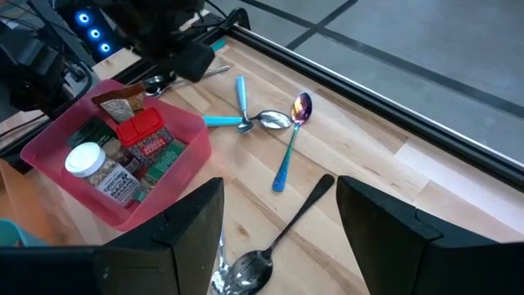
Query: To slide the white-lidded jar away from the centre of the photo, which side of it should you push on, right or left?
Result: right
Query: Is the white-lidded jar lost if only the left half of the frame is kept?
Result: no
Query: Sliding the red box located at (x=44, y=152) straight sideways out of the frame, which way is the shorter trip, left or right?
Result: left
